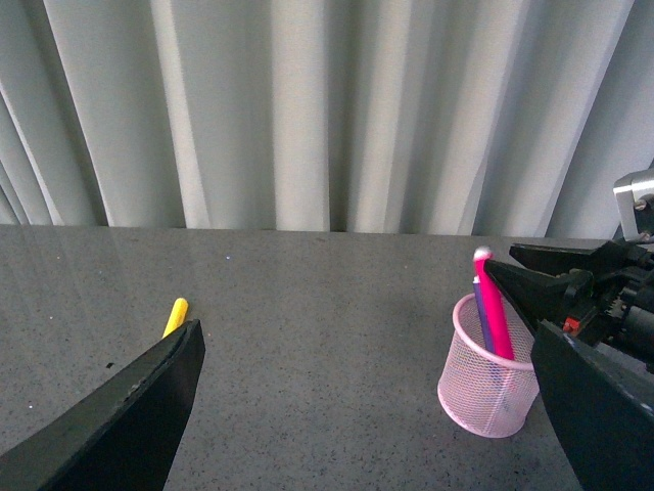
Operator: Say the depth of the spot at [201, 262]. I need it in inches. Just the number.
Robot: 22.5
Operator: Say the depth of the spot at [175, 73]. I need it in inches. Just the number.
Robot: 20.2
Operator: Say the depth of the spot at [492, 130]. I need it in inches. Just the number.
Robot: 22.2
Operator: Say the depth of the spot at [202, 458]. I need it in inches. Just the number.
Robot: 12.9
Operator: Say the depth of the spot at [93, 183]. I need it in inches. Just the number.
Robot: 25.0
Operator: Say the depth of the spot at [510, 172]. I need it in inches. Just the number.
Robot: 25.4
